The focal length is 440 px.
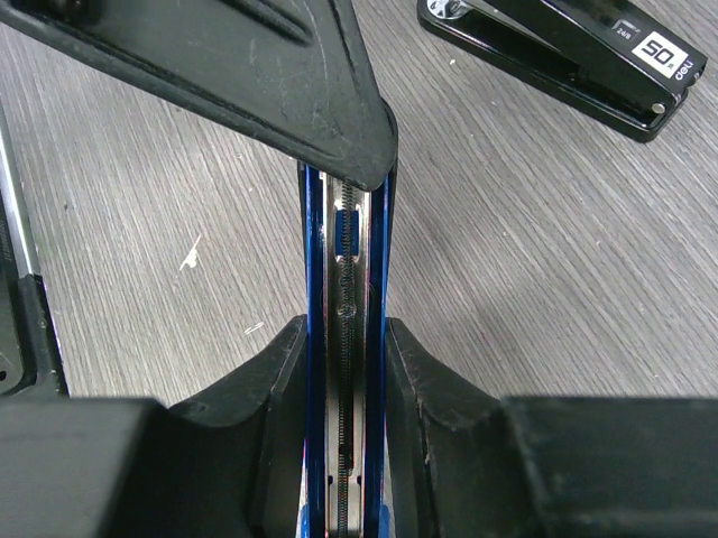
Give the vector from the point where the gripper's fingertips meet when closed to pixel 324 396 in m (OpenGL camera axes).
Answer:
(-0.006, -0.016, 0.027)

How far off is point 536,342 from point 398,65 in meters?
0.17

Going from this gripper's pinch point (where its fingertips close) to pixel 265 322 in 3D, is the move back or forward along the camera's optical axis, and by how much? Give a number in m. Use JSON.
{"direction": "forward", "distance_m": 0.088}

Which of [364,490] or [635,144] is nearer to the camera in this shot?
[364,490]

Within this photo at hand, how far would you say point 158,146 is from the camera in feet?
0.93

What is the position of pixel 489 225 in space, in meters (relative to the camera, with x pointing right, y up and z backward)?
(0.069, 0.024, -0.222)

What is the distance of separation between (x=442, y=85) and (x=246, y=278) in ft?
0.51

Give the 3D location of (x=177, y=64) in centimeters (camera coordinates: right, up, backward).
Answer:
(-3.5, 4.2, -8.8)

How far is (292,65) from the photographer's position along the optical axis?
9.5cm

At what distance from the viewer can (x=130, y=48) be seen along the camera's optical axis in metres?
0.08

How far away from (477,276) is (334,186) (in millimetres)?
123

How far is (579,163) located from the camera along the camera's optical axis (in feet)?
0.72

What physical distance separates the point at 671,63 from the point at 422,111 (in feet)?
0.37

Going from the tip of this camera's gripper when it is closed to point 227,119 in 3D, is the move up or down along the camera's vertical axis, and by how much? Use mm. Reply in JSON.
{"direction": "up", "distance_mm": 51}

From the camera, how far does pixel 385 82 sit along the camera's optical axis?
0.26 metres

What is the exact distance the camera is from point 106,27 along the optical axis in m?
0.08

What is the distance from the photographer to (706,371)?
0.609 feet

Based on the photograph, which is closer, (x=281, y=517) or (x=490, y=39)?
(x=281, y=517)

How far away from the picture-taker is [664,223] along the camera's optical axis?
203 mm

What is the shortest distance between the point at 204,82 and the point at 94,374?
0.23 m

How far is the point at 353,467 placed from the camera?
12.4cm

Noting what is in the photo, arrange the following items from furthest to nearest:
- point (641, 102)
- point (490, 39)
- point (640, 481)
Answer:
point (490, 39) > point (641, 102) > point (640, 481)

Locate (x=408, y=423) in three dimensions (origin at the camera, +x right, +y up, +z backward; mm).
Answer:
(9, -25, -73)

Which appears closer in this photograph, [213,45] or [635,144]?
[213,45]

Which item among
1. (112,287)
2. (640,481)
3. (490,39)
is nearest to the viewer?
(640,481)

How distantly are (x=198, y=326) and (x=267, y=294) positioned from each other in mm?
44

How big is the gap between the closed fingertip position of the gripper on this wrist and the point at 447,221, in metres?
0.10
